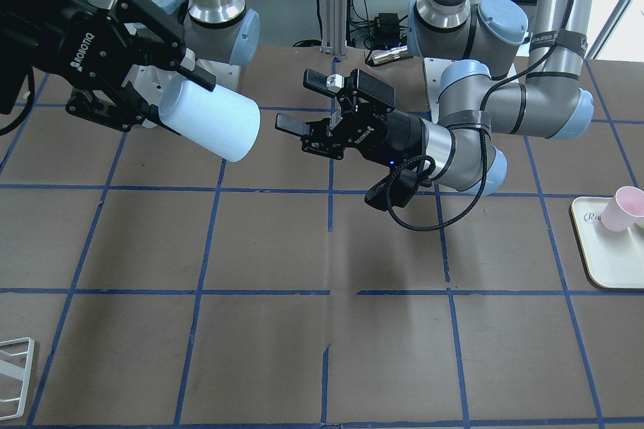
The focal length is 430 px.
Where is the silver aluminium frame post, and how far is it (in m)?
(334, 22), 1.111 m
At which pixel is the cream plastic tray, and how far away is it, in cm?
(624, 259), 91.3 cm
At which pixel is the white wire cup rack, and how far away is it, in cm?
(11, 360), 75.8 cm
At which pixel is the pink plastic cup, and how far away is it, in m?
(628, 205), 0.933 m
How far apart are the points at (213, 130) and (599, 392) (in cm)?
77.7
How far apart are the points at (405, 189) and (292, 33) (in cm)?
204.2
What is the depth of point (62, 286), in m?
0.832
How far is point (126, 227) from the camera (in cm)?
90.0
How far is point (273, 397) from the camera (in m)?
0.750
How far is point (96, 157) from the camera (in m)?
0.989
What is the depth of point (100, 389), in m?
0.744
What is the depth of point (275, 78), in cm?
114.0
